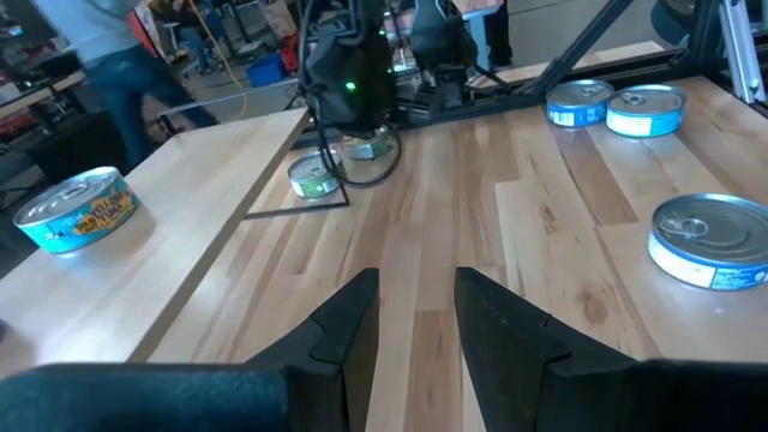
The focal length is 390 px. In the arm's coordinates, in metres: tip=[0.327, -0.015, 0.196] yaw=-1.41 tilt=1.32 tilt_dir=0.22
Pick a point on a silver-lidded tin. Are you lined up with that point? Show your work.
Silver-lidded tin: pixel (708, 241)
Going straight down, the gripper lands: below the picture
Gap right in the picture ~ 0.207 m
Gap up in the picture ~ 0.161 m
Picture right, in the arm's axes = (cos(yaw), sin(yaw)) = (cos(-1.41), sin(-1.41)) = (0.160, -0.987)
Picture up, in the arm's axes = (-sin(yaw), cos(yaw)) = (0.987, 0.160)
Move = gap right * picture right + gap up * picture up = 0.207 * (0.160, -0.987) + 0.161 * (0.987, 0.160) = (0.192, -0.179) m
Goal = tip + move = (0.327, -0.015) + (0.192, -0.179) = (0.519, -0.194) m
Distance to move = sqrt(0.192**2 + (-0.179)**2) = 0.262 m
Lined up (within 0.02 m)? 0.262 >= 0.02, so no
